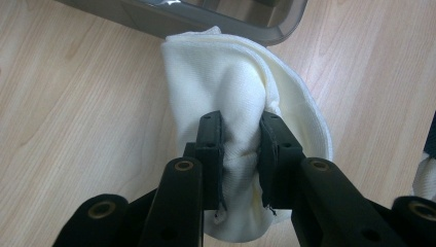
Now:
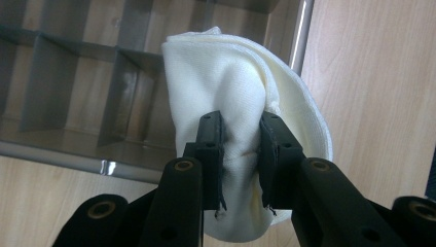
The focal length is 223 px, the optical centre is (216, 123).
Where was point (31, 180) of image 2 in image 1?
[43, 56]
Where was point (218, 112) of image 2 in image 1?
moved
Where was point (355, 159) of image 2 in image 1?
[362, 89]
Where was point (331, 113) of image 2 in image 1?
[343, 42]
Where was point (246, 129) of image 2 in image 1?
moved
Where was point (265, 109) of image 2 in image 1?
moved
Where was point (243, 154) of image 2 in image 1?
moved
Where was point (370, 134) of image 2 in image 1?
[379, 68]
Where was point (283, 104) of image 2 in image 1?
moved
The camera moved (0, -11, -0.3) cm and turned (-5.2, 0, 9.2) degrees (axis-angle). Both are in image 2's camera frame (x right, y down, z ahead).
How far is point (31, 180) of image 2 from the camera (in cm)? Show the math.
Match in image 1: (43, 56)
Lens distortion: small
With the camera's turn undone = (43, 56) rotated by (5.2, 0, -9.2) degrees = (28, 63)
Parallax in y = 63 - 180 = -117 px
Pixels from centre = 63 - 123 = -60 px
Depth = (focal length * move down - pixels from centre * move ahead) / parallax = (223 * (-11) - (-60) * (-0.3)) / (-117) = (-2453 - 18) / (-117) = -2471 / (-117) = 21.1 cm
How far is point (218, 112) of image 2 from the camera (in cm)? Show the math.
Match in image 1: it moved, so can't triangulate
Depth by eye: about 10.6 cm
